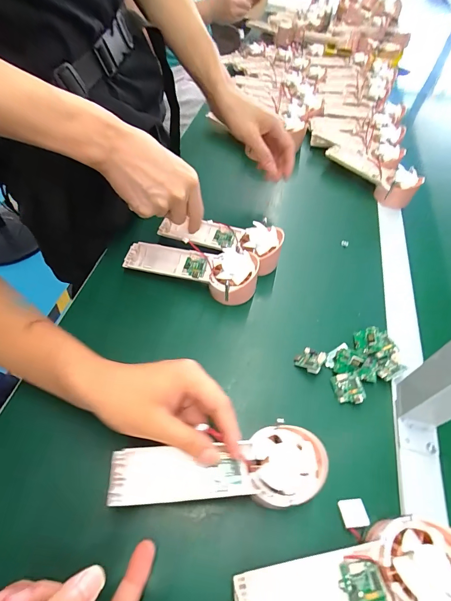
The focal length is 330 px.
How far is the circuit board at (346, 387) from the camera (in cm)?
36.2
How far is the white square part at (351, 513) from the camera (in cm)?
29.6
